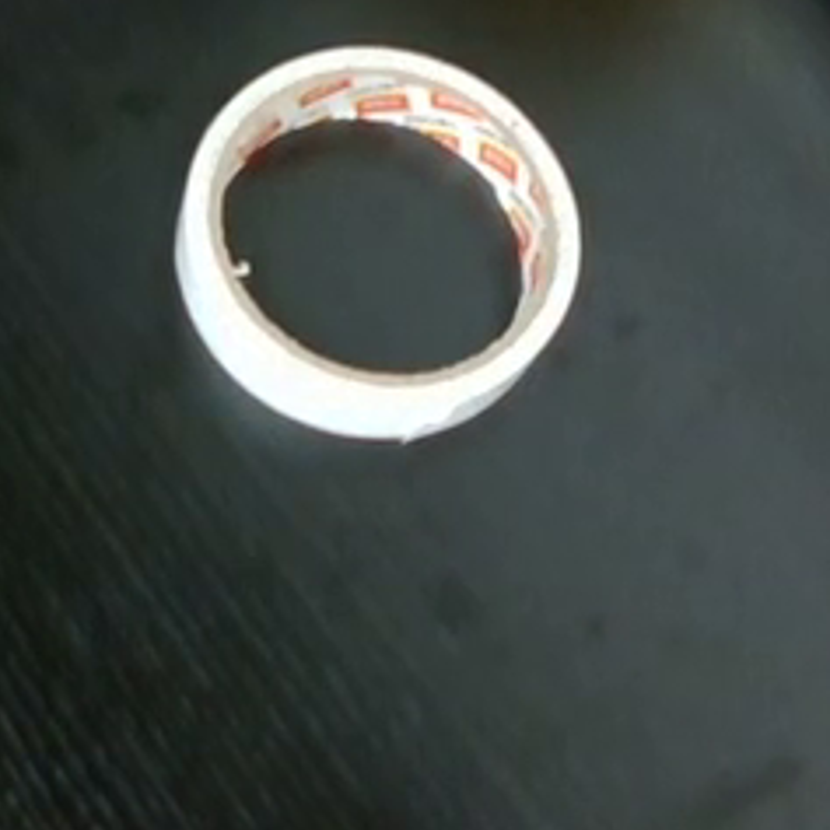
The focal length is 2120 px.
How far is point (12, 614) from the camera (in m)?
0.472
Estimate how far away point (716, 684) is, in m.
0.486
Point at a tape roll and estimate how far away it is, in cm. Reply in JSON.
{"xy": [348, 85], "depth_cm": 51.6}
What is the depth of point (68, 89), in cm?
51.5
